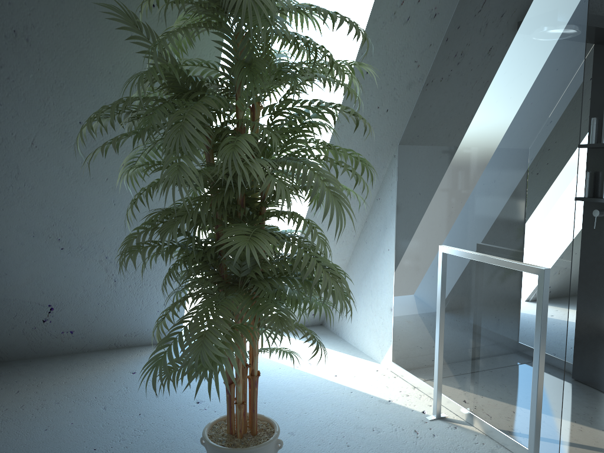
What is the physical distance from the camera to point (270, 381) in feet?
9.91

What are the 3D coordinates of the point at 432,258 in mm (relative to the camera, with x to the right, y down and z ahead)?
(689, 170, 2772)

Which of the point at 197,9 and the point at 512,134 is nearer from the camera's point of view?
the point at 197,9

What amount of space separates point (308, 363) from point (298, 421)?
30.5 inches

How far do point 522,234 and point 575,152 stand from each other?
409 mm

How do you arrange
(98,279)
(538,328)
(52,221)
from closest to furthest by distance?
(538,328) → (52,221) → (98,279)

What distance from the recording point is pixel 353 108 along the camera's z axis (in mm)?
2763

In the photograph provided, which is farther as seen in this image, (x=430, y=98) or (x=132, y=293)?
(x=132, y=293)

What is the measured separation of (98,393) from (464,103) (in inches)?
95.6

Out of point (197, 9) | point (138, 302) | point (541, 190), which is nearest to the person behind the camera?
point (197, 9)

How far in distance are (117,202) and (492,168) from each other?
6.09 feet

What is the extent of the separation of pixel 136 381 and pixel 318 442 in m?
1.22

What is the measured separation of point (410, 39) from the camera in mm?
2579

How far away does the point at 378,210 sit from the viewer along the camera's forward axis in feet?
10.7

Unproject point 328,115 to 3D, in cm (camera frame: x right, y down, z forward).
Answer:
(15, -61, 287)

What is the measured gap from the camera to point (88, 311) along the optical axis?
3.22 m

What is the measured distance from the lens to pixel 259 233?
151 cm

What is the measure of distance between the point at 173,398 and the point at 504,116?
216 centimetres

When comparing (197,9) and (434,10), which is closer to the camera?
(197,9)

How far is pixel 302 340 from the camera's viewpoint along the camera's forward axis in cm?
375

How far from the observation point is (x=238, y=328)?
157cm

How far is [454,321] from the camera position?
2620mm

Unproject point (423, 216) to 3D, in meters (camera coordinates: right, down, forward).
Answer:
(0.66, -0.06, 2.83)
